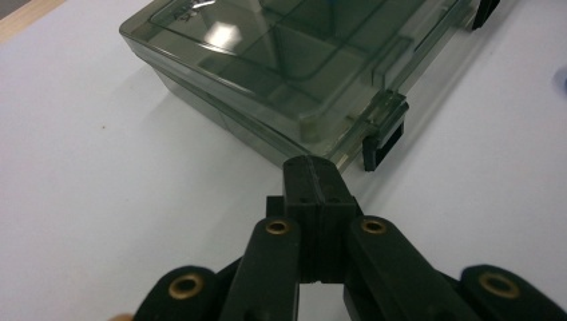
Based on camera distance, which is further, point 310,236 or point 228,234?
point 228,234

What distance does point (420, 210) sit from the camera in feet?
0.431

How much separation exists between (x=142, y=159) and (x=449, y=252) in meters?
0.164

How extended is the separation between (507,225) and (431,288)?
0.331 ft

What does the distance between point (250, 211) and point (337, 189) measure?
0.072 metres

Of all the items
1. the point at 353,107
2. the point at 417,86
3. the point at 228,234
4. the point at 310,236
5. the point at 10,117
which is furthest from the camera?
the point at 10,117

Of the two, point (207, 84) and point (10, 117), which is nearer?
point (207, 84)

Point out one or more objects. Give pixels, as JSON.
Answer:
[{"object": "box", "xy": [281, 74]}]

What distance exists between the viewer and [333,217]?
0.242ft

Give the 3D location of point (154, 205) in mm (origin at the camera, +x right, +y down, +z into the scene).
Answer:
(-68, 24, 154)

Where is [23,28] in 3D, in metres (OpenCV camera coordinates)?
(-0.264, -0.134, 0.293)

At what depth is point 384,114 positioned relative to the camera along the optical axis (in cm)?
11.7

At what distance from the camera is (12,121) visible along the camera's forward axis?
7.97 inches

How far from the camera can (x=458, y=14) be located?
14.3 cm

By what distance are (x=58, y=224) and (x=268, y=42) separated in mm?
149

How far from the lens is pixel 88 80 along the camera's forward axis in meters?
0.210

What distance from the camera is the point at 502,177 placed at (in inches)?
5.22

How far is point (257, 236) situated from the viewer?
6.7cm
